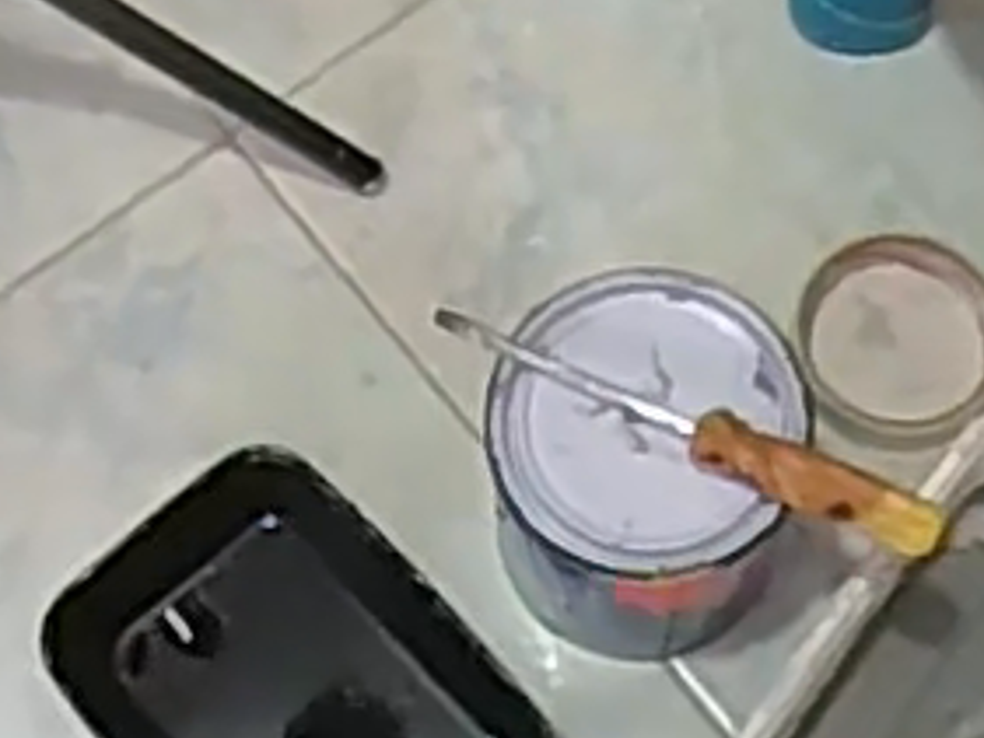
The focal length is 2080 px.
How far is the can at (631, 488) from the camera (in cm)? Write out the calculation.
Opposite edges: (645, 267), (645, 663)
Physical size across the view ≈ 14.4 cm
Apparent size = 663 - 267 = 396 px
Distance = focal length · physical size / apparent size = 2080 · 14.4 / 396 = 75.6 cm
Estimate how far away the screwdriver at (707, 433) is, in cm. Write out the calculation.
Opposite edges: (433, 324), (945, 542)
Physical size across the view ≈ 18.4 cm
Apparent size = √((945 - 433)² + (542 - 324)²) = 556 px
Distance = focal length · physical size / apparent size = 2080 · 18.4 / 556 = 68.8 cm
